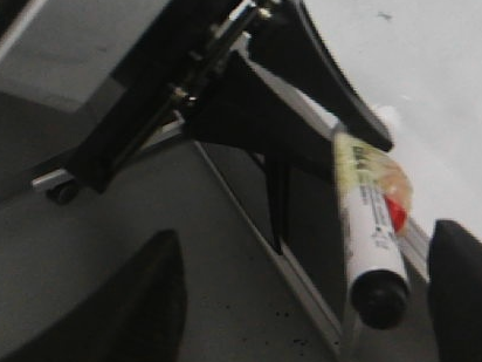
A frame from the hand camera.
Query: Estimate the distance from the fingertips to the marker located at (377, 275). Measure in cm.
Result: 3 cm.
